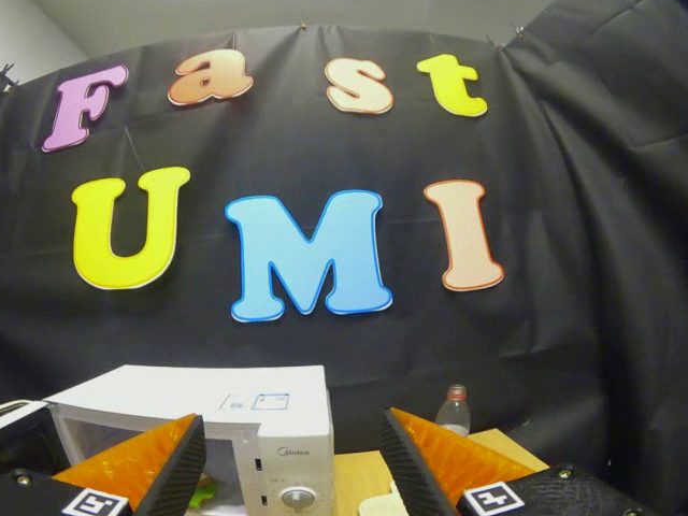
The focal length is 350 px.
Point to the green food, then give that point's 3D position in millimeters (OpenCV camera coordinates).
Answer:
(204, 493), at (-189, 399, 367)

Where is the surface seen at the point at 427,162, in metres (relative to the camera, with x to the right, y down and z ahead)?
(0.213, -0.267, 0.816)

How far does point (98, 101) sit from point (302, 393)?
990 millimetres

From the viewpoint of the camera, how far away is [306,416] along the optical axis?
1.198ft

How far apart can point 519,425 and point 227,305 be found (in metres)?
0.779

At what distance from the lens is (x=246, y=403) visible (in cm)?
40.3

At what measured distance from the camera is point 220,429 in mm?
332

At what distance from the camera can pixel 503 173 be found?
833 millimetres

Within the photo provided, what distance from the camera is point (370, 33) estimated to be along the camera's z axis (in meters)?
0.917

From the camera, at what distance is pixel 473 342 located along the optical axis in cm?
73.0

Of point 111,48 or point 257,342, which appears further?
point 111,48

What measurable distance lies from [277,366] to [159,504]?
632mm

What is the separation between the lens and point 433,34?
0.952 meters

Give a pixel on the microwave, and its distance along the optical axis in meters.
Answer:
[284, 444], 0.315 meters

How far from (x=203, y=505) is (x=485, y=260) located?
0.789m

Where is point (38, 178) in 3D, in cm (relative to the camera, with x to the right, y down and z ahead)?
(-79.9, -26.1, 62.9)

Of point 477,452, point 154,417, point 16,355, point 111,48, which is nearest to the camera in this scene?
point 477,452

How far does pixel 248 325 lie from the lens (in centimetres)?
67.5

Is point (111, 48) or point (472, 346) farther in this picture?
point (111, 48)
